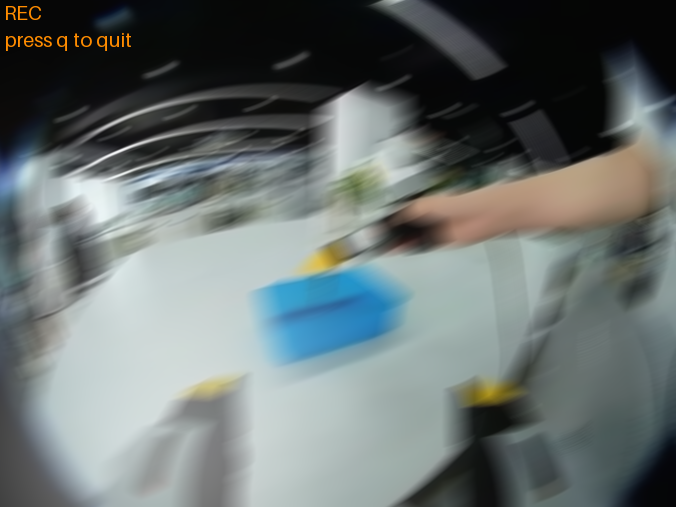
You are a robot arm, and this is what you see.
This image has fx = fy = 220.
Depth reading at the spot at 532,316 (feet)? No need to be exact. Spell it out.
one foot
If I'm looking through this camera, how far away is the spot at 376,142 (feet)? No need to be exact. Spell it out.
nine feet
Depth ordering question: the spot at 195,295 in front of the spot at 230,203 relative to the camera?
yes
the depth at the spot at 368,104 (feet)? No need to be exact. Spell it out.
eight feet
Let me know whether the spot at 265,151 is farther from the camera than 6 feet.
yes
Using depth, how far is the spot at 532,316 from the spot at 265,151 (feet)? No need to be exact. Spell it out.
eighteen feet
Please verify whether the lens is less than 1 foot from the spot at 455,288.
no
